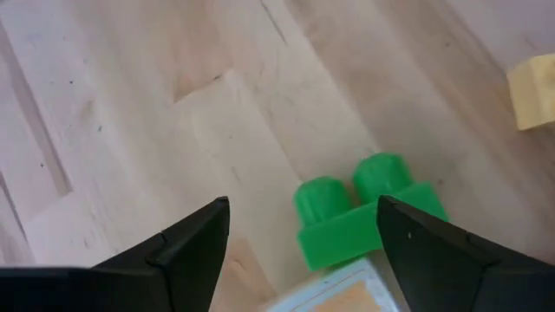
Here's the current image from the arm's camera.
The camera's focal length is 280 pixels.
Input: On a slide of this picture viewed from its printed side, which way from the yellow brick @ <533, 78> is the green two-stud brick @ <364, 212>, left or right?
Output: left
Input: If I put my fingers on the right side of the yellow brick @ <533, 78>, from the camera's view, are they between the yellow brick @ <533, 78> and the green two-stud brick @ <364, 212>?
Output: no
